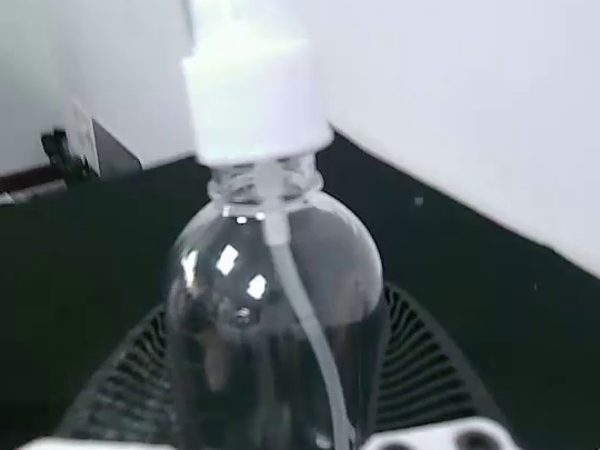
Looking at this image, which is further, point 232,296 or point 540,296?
point 540,296

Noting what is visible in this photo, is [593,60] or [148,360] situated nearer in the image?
[148,360]

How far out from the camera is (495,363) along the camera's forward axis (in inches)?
12.59

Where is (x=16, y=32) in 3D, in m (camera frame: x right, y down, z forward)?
(-0.741, -0.502, 1.323)

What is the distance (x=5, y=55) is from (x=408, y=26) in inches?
52.19

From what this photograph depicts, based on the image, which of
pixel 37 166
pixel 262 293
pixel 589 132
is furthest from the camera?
pixel 37 166

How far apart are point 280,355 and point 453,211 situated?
1.267 ft

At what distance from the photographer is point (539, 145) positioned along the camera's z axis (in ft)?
1.397

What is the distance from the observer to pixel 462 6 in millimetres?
418

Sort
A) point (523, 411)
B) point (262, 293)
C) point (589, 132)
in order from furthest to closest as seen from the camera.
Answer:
1. point (589, 132)
2. point (523, 411)
3. point (262, 293)

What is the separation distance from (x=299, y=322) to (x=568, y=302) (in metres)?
0.342

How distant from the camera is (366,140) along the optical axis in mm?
577

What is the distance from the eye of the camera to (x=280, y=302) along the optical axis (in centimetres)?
9.3

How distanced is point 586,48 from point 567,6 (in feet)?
0.110

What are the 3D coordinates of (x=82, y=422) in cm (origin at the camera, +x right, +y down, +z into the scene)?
(-3.5, 3.2, 8.4)

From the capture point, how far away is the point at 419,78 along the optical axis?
486 mm

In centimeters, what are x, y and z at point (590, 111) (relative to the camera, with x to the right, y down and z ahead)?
(22.4, -8.7, 38.4)

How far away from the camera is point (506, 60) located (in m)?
0.415

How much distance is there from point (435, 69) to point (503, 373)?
285 mm

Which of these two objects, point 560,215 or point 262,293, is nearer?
point 262,293

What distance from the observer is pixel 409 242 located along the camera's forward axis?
41.5 cm

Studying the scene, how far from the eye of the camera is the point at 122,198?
1.417 ft

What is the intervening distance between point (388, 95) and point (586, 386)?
32.9cm
